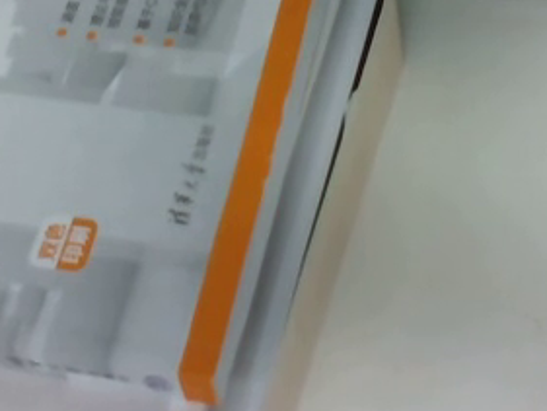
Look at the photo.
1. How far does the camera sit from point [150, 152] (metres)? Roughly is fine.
Approx. 0.30 m
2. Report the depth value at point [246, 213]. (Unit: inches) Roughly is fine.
Approx. 11 in
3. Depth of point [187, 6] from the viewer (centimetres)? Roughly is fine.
Approx. 32 cm
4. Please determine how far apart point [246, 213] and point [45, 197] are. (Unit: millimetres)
Approx. 51 mm
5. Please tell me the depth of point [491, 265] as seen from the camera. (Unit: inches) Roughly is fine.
Approx. 14 in
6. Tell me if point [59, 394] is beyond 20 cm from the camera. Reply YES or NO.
YES
